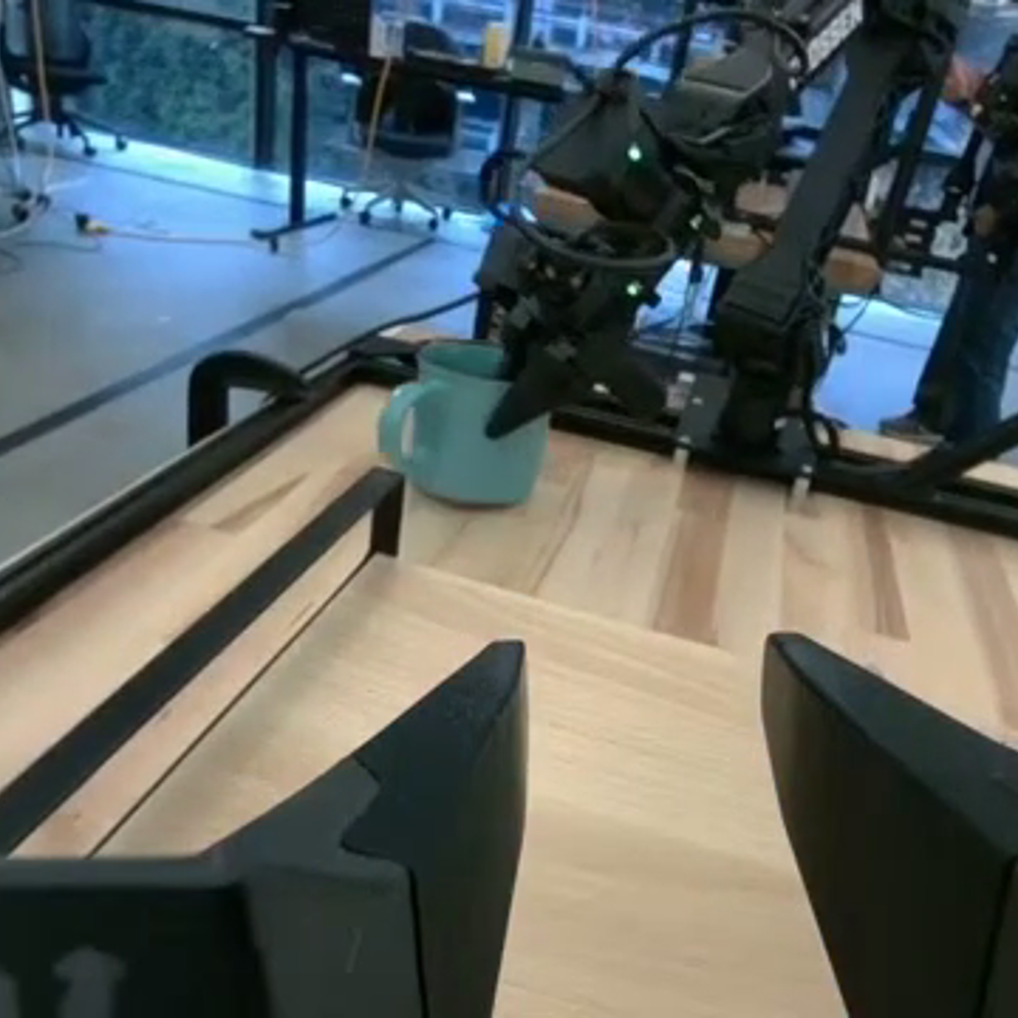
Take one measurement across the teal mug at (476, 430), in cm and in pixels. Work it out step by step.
Real size ≈ 11.3 cm
Edge pixels: (405, 385), (538, 470)
Apparent size = sqrt((538 - 405)^2 + (470 - 385)^2) = 158 px
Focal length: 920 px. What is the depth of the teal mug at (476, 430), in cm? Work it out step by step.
Depth = focal length * real size / apparent size = 920 * 11.3 / 158 = 65.8 cm
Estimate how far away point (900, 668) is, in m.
0.581
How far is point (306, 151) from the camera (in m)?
4.946
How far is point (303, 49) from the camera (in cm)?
427.6
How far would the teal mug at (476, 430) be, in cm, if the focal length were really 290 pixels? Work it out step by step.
Depth = focal length * real size / apparent size = 290 * 11.3 / 158 = 20.7 cm
